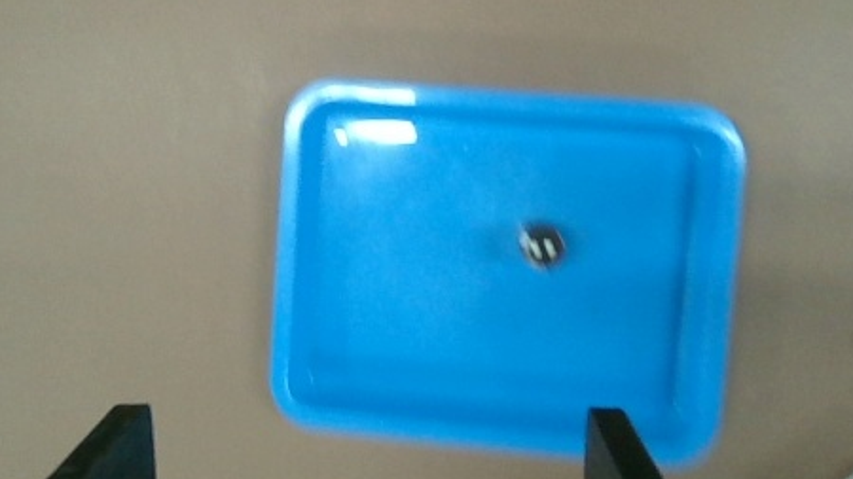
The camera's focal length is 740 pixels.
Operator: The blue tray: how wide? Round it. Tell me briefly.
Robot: Around 34 cm, I'd say.
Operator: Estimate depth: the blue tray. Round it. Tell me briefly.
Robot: About 57 cm.
